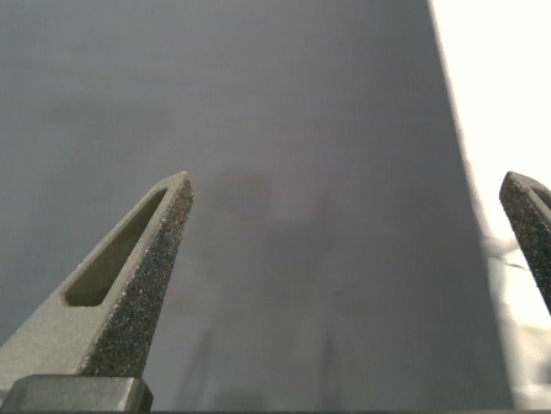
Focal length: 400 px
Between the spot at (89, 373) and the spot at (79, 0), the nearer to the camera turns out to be the spot at (89, 373).
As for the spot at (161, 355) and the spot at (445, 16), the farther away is the spot at (445, 16).
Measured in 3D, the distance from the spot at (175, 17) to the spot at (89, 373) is 46.2 centimeters.
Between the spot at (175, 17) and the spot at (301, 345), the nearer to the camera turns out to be the spot at (301, 345).
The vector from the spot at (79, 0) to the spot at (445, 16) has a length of 46.4 centimeters.
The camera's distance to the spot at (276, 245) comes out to 38.0 centimeters.
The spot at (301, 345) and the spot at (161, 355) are 11.6 centimeters apart.
